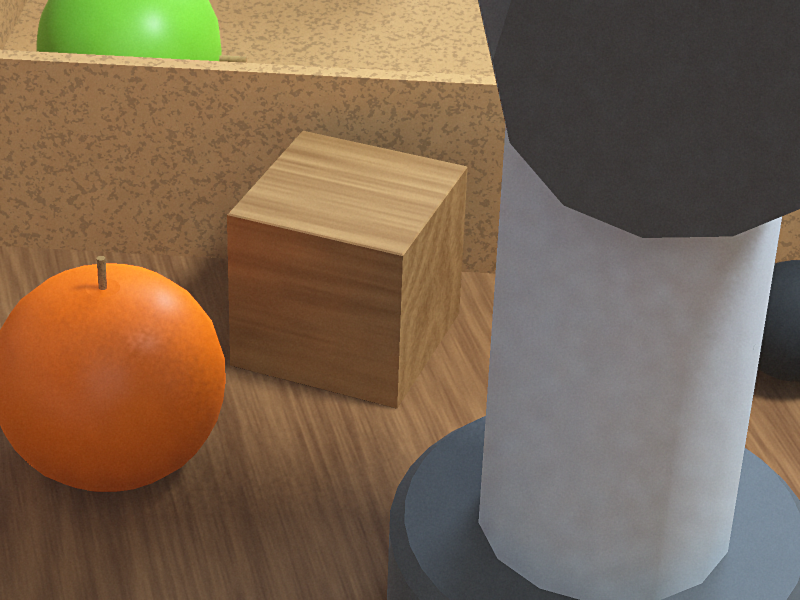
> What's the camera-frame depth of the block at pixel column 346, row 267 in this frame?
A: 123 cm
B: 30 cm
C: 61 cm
C
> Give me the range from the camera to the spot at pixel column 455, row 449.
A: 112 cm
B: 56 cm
B
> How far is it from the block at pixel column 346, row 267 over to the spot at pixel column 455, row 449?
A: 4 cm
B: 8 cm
B
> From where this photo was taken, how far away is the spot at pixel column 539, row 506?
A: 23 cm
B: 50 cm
B
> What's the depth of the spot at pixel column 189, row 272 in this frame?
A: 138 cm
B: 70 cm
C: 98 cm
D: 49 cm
B
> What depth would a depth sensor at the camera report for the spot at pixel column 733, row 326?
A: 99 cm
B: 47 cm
B
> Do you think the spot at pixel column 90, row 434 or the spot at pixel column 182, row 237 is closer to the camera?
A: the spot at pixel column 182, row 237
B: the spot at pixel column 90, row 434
B
